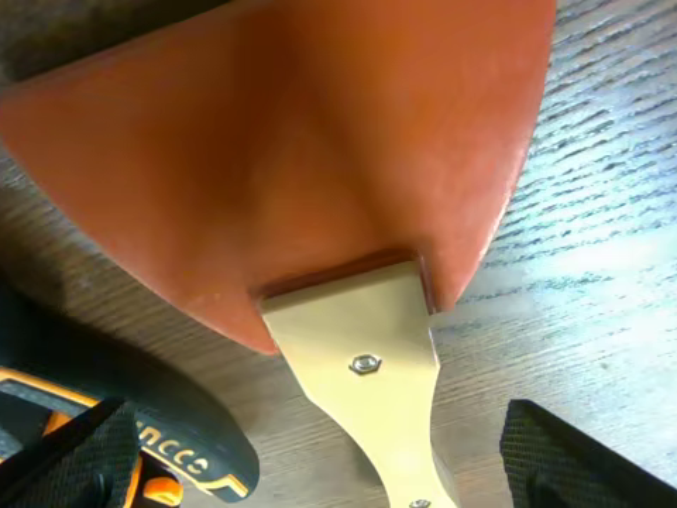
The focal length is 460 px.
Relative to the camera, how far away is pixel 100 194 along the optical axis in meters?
0.080

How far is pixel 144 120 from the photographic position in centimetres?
7.4

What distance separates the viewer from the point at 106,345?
0.119m

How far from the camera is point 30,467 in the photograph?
6.2 cm

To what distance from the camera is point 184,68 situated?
0.070 meters

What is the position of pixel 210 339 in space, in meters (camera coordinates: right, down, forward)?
(-0.035, 0.023, 0.122)

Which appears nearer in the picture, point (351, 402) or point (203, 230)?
point (203, 230)

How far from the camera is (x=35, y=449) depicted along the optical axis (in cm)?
6.7

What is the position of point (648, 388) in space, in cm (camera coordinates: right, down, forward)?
(9.8, 4.3, 14.9)

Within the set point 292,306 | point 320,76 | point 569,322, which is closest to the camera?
point 320,76

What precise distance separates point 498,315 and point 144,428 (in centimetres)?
9.6

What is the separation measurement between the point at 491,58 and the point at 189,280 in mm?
68

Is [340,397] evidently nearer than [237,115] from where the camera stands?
No

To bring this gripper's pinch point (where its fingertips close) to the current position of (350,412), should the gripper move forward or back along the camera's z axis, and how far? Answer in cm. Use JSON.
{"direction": "forward", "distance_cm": 2.0}

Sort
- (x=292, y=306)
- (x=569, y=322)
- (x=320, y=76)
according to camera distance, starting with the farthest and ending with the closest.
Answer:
(x=569, y=322) → (x=292, y=306) → (x=320, y=76)

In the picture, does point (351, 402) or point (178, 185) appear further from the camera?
point (351, 402)

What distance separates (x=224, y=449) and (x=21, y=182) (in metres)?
0.085

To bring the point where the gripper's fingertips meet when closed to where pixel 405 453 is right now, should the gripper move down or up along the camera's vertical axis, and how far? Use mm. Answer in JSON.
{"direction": "down", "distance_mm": 21}

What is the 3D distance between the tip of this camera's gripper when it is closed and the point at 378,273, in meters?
0.034

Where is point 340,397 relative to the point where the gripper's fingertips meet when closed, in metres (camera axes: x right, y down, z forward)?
(0.006, 0.000, 0.016)

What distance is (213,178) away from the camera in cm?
8.0

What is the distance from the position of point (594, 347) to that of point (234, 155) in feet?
0.380

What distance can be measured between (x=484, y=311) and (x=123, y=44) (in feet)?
0.334

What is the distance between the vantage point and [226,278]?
92 mm

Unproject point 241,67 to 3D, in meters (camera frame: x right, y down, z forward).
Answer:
(-0.015, -0.029, 0.071)

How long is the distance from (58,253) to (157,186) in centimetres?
4.0

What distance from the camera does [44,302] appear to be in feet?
0.362
